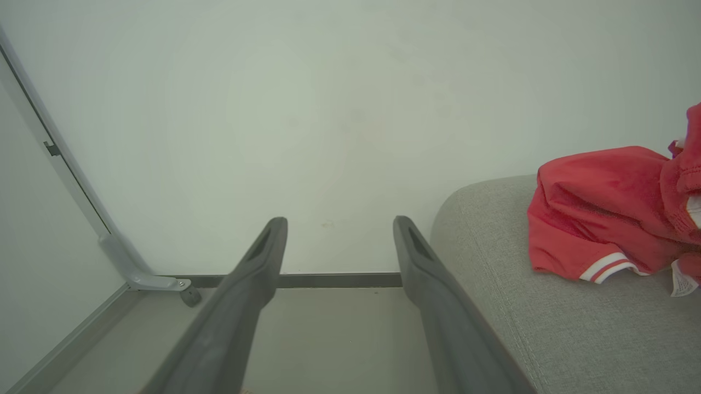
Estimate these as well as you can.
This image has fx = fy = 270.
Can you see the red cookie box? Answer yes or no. no
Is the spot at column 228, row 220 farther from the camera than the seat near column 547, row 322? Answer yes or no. yes
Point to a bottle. I can't find the bottle in this picture.
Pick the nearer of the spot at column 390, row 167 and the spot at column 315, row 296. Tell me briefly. Going with the spot at column 390, row 167.
